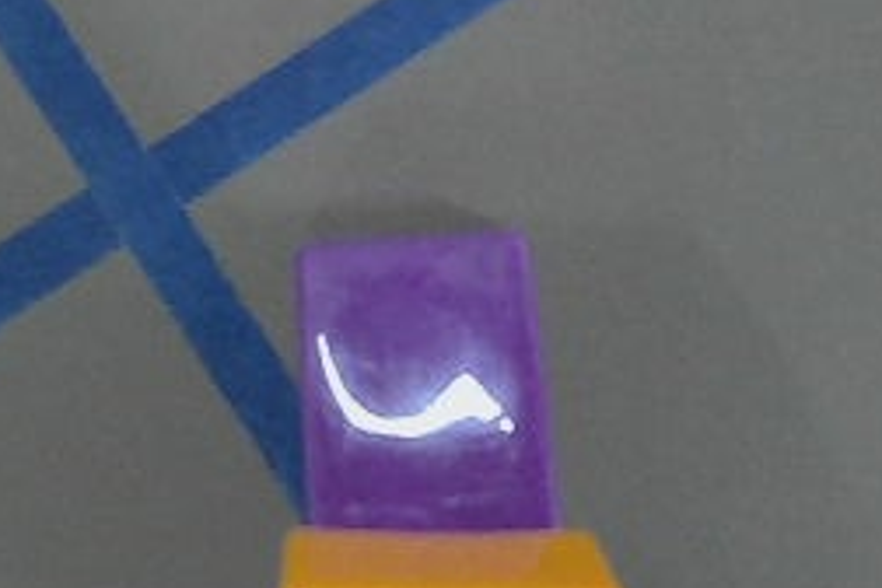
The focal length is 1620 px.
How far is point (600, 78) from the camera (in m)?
0.234
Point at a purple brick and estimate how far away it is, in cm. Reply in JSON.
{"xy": [421, 330], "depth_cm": 20.7}
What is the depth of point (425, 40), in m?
0.235
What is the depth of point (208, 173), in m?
0.236
